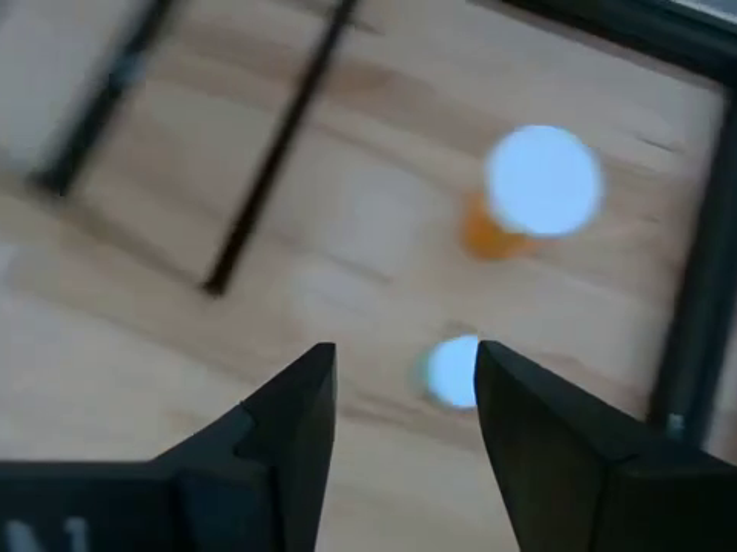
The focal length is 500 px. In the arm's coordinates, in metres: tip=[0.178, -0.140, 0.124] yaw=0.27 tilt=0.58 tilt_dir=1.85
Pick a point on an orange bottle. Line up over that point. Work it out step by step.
Orange bottle: at (516, 207)
Where the gripper would land: (384, 376)
Gap right in the picture ≈ 0.049 m
Gap up in the picture ≈ 0.062 m
Picture right, in the arm's axes = (cos(yaw), sin(yaw)) = (cos(0.27), sin(0.27)) = (0.964, 0.267)
Picture up, in the arm's axes = (-sin(yaw), cos(yaw)) = (-0.267, 0.964)
Move = gap right × picture right + gap up × picture up = 0.049 × (0.964, 0.267) + 0.062 × (-0.267, 0.964) = (0.031, 0.073) m
Goal = tip + move = (0.178, -0.140) + (0.031, 0.073) = (0.209, -0.067) m
Distance to move = √(0.031² + 0.073²) = 0.079 m
Lined up to begin with (within 0.02 m)? 0.079 ≥ 0.02, so no
